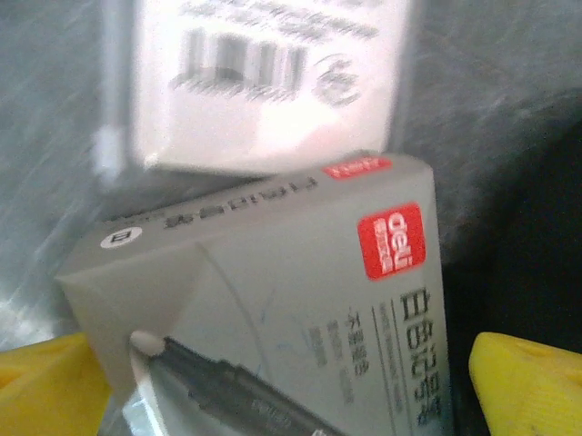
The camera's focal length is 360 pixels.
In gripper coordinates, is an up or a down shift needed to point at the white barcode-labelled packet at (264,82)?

up

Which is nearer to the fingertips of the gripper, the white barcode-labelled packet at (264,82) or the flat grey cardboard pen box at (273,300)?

flat grey cardboard pen box

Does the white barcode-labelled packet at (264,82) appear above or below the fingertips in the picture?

above

